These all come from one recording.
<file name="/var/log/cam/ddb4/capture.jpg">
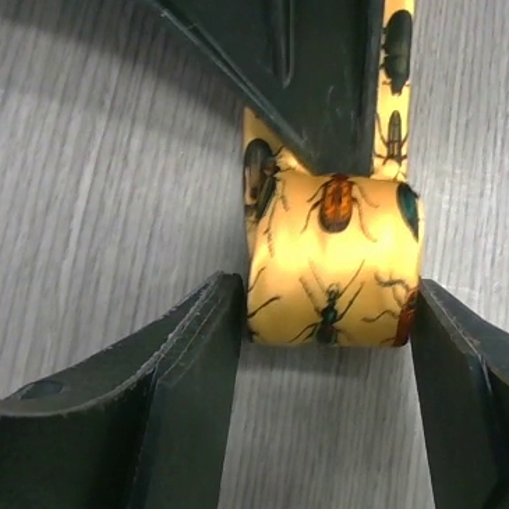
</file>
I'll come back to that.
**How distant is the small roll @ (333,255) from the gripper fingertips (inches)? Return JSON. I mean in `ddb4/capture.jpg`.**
{"answer_in": 1.4}

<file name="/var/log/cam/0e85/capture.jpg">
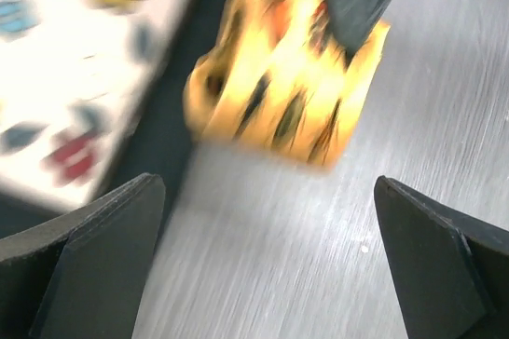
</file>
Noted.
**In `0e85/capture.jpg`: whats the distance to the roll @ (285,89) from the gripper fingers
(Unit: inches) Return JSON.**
{"answer_in": 1.5}

